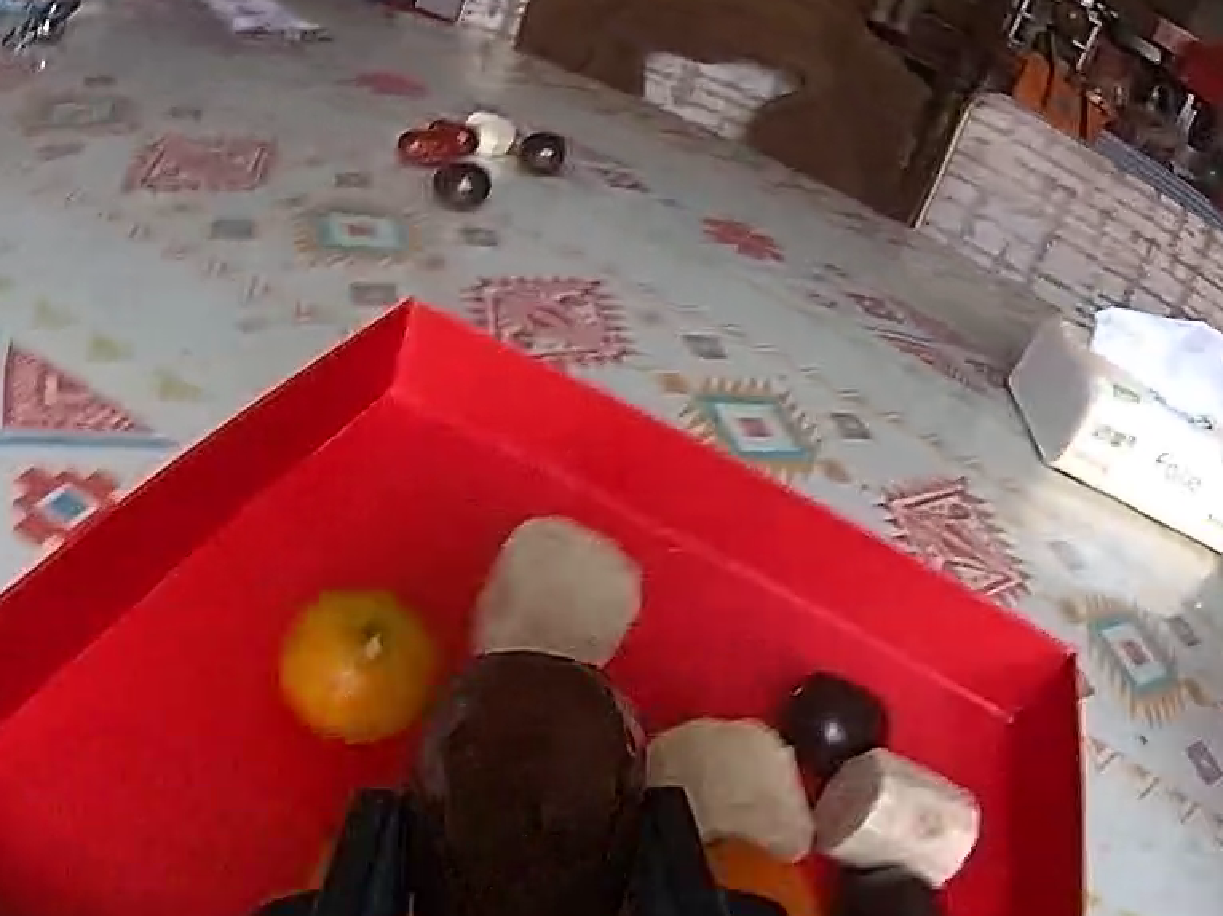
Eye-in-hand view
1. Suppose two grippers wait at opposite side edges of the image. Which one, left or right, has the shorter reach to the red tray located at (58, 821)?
left
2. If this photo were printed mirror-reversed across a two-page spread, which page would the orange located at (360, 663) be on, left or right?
right
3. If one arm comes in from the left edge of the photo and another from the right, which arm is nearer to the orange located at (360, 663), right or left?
left
